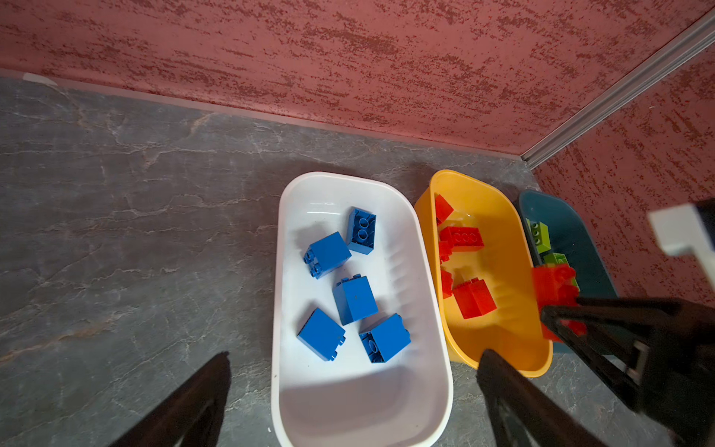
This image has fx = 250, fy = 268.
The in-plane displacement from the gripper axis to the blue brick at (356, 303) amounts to 0.1 in right and 4.0 in down.
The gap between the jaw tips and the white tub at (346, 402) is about 7.8 in.
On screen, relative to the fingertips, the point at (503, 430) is lower.
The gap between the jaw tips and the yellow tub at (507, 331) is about 13.5 in.
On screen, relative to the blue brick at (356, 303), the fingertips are lower.
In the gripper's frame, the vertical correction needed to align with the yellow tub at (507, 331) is 7.7 in down.
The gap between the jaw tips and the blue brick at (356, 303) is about 6.8 in.
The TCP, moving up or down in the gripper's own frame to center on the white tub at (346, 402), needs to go 6.9 in down.
